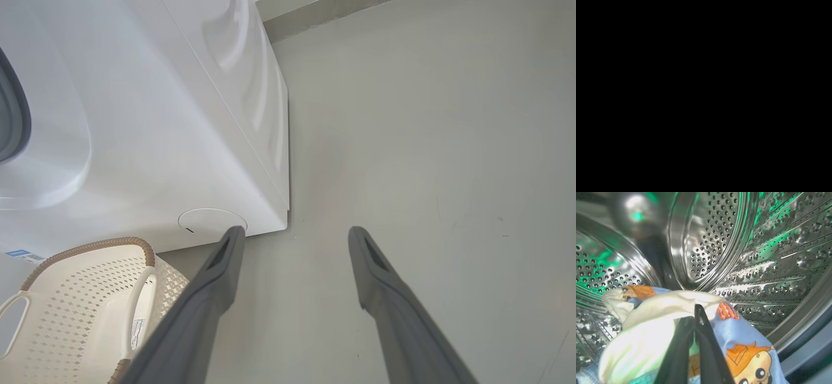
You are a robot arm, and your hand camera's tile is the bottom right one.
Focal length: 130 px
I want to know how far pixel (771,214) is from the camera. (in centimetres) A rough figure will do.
27 cm
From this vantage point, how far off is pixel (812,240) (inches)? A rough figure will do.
8 in
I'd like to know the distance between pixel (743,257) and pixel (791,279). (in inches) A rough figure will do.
6 in
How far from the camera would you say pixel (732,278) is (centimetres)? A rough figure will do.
38 cm
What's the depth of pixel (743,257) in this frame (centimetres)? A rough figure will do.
36 cm
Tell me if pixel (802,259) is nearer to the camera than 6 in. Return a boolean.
False
